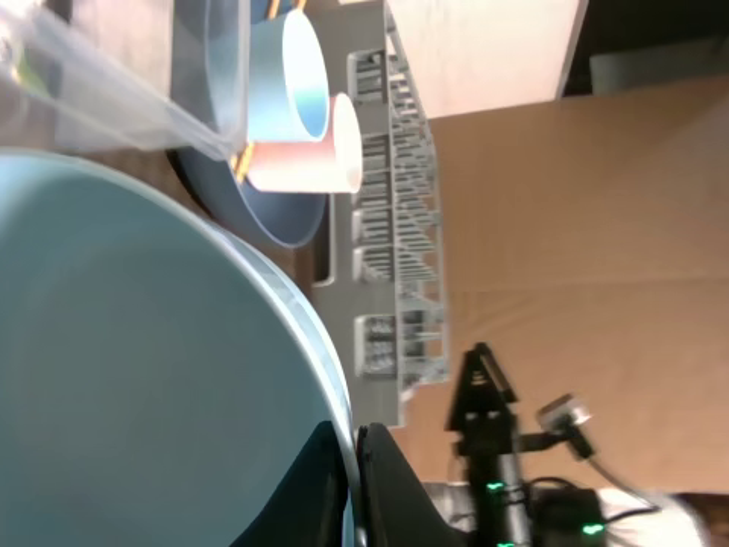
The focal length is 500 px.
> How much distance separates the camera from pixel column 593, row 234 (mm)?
The depth is 1056mm.
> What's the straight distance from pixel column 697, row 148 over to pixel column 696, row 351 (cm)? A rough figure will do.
Straight line: 42cm.
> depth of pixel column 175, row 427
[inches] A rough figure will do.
The depth is 6in.
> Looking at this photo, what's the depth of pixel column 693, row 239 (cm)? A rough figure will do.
About 101cm from the camera.
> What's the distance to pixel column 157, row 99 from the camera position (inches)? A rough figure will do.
The depth is 6in.
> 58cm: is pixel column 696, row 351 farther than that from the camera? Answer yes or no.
Yes.
